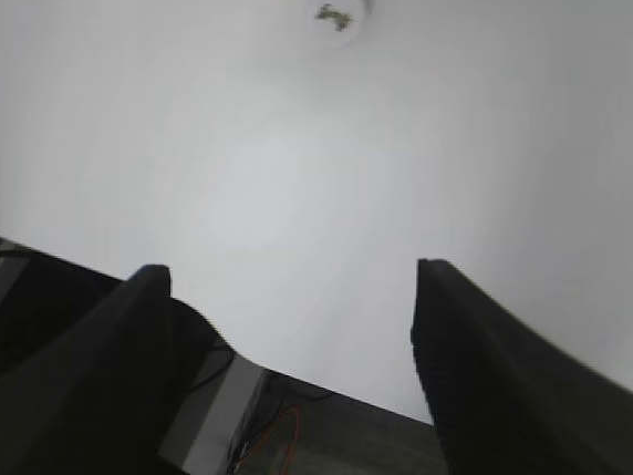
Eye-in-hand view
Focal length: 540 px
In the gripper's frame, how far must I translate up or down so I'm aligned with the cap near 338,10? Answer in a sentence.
It's 4.5 centimeters up in the gripper's frame.
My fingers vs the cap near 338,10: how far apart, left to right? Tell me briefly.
Something like 2.3 centimeters to the right.
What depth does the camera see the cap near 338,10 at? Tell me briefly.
Roughly 24.4 centimeters from the viewpoint.
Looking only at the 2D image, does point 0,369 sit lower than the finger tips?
Yes.
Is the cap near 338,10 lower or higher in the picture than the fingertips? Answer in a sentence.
In the picture, the cap near 338,10 appears higher than the fingertips.
